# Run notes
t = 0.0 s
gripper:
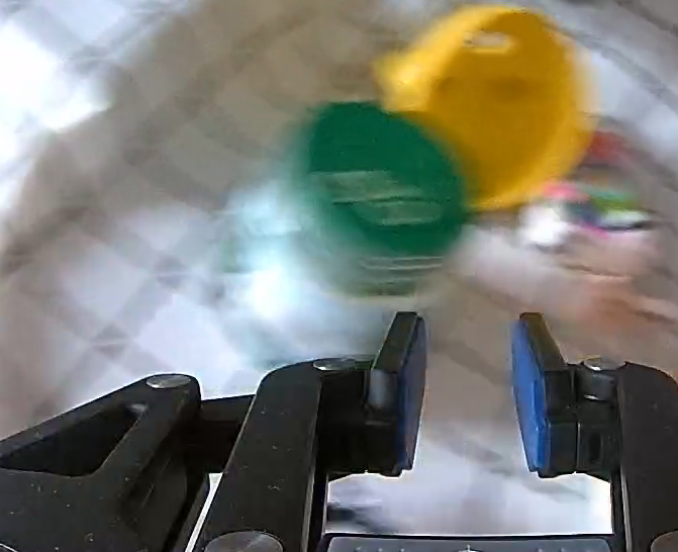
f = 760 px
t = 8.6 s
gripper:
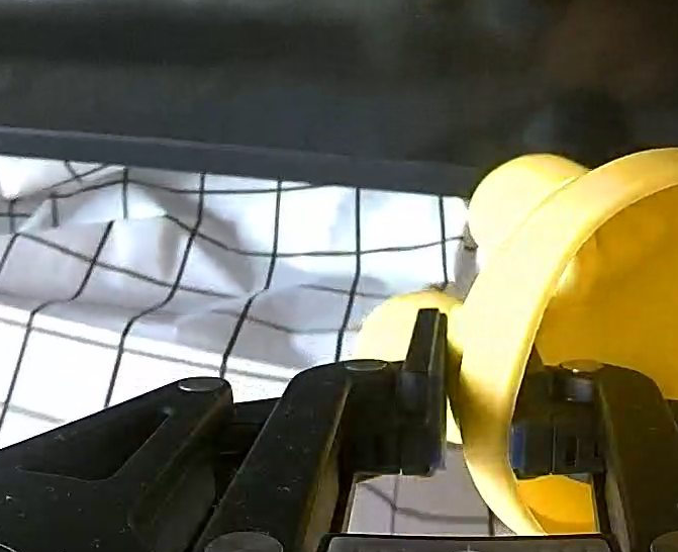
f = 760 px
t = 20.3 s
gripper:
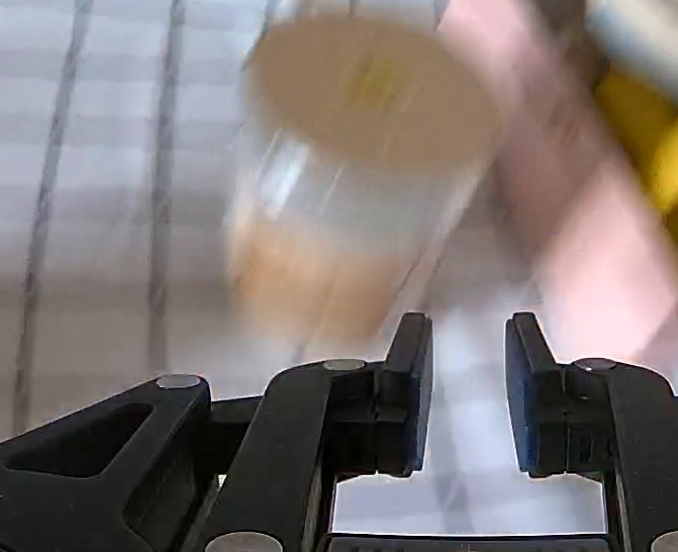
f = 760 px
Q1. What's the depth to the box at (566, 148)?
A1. Approx. 26.4 cm.

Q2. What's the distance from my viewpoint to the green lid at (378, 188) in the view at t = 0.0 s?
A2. Approx. 24.6 cm.

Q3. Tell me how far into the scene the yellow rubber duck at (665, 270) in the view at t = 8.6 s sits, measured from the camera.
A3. Approx. 15.2 cm.

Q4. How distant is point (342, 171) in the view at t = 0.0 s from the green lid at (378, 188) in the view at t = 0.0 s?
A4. Approx. 1.3 cm.

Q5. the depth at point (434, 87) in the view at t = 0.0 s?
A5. Approx. 33.4 cm.

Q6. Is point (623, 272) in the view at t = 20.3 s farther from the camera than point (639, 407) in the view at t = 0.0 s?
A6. Yep.

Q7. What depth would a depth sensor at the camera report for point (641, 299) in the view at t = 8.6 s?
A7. Approx. 15.6 cm.

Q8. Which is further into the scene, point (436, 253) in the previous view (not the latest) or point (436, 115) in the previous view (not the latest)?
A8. Point (436, 253) in the previous view (not the latest).

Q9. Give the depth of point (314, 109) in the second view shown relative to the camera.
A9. Approx. 33.5 cm.

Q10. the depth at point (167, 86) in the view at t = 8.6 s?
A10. Approx. 33.8 cm.

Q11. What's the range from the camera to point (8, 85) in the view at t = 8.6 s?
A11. Approx. 34.9 cm.

